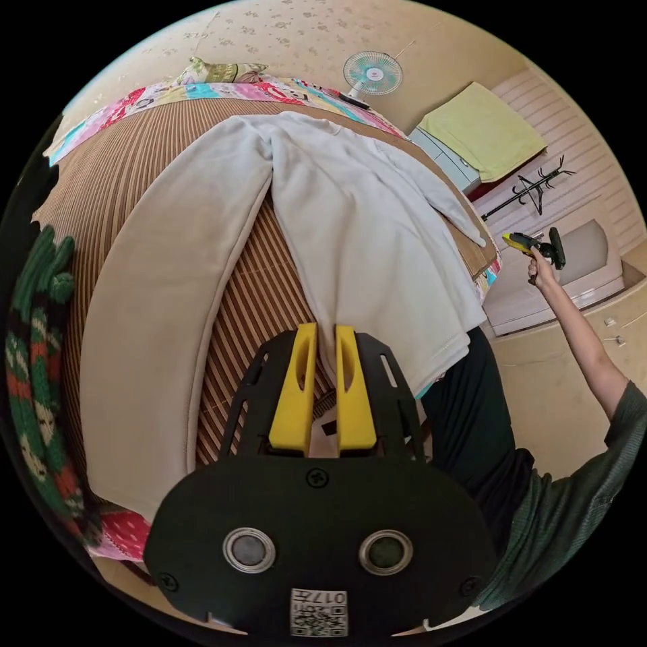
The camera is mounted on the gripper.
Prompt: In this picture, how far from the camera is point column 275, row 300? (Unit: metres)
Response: 0.172 m

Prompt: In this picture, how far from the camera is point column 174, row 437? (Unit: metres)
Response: 0.094 m

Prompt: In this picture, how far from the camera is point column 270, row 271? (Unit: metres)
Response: 0.179 m

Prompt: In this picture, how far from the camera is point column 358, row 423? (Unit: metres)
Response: 0.068 m

